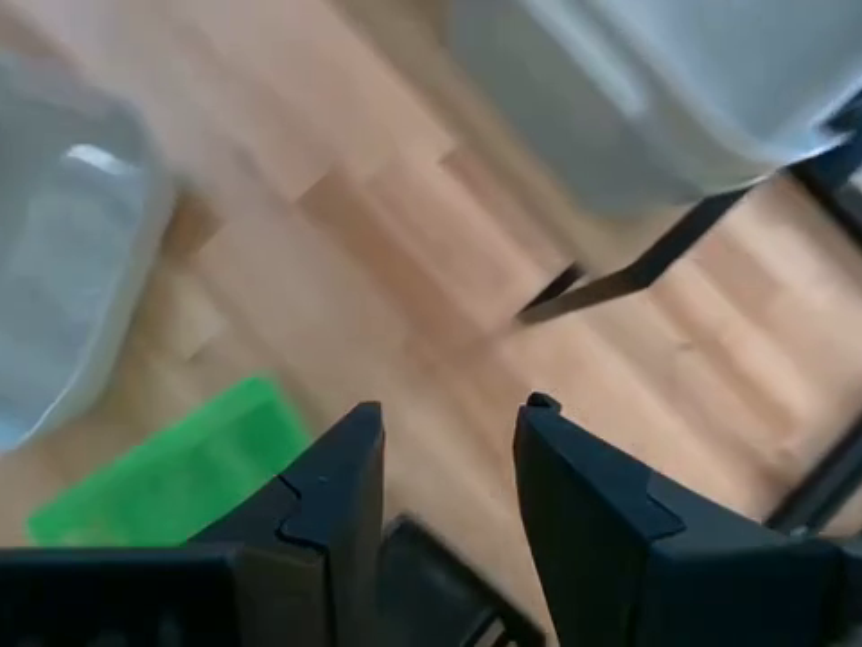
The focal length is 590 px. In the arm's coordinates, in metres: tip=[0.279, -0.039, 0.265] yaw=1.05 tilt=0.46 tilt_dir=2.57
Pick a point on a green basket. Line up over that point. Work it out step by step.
Green basket: pixel (149, 500)
Spot straight below the gripper: (404, 395)
Offset right in the image ~ -0.161 m
Offset up in the image ~ -0.067 m
Image right, in the arm's axes = (cos(yaw), sin(yaw)) = (cos(1.05), sin(1.05)) = (0.498, 0.867)
Image up, in the arm's axes = (-sin(yaw), cos(yaw)) = (-0.867, 0.498)
Move = offset right * image right + offset up * image up = -0.161 * (0.498, 0.867) + (-0.067) * (-0.867, 0.498) = (-0.022, -0.173) m
New position = tip + move = (0.279, -0.039) + (-0.022, -0.173) = (0.257, -0.212) m
Distance to move = sqrt((-0.022)**2 + (-0.173)**2) = 0.174 m
Lined up before the move (within 0.02 m)? 0.174 >= 0.02, so no
